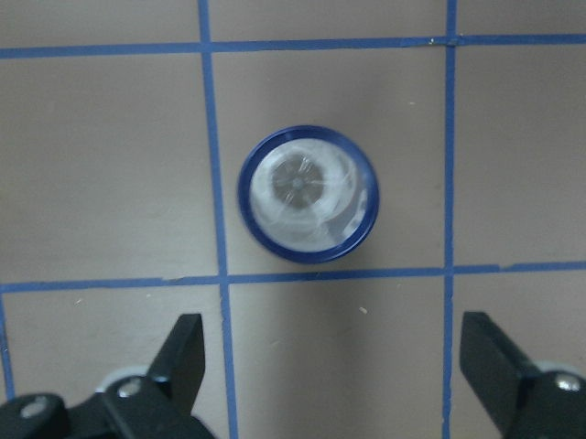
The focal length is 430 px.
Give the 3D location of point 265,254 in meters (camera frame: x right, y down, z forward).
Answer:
(-0.037, 0.039, 0.452)

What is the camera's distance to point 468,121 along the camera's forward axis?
439 millimetres

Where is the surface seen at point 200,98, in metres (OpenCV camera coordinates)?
(-0.100, -0.120, 0.430)

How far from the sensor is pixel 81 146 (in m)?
0.43

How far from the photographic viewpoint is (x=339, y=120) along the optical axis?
436 millimetres

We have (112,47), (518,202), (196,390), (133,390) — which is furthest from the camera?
(518,202)

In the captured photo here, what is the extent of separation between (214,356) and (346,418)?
0.536 ft

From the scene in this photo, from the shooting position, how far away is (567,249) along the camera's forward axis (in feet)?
1.51

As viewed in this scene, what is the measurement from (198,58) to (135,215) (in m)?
0.17

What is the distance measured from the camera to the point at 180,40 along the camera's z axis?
1.383 ft

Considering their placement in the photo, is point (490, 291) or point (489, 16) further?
point (490, 291)

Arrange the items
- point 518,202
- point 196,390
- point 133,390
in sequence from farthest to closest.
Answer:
point 518,202 → point 196,390 → point 133,390

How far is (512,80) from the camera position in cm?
43.4

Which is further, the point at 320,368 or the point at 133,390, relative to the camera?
the point at 320,368

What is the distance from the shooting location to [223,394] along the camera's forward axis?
1.550 feet

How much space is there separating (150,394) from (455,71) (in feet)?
1.40

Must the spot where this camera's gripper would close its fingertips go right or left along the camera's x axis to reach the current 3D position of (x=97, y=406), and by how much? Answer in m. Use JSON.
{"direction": "left", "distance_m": 0.057}

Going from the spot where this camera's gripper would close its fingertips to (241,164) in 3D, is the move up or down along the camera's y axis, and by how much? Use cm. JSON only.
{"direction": "up", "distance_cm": 9.4}

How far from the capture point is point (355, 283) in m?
0.46

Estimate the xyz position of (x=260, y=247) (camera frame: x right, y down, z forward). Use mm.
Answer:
(-42, 31, 451)

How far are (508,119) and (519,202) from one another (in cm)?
8.8

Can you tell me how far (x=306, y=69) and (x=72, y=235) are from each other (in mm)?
295

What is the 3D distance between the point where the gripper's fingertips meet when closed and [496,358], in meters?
0.06

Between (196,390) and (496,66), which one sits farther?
(496,66)

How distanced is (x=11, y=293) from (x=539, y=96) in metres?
0.59

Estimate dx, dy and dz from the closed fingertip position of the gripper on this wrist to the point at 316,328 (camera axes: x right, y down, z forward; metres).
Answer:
(0.005, 0.082, 0.305)

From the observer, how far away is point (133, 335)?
1.511 ft
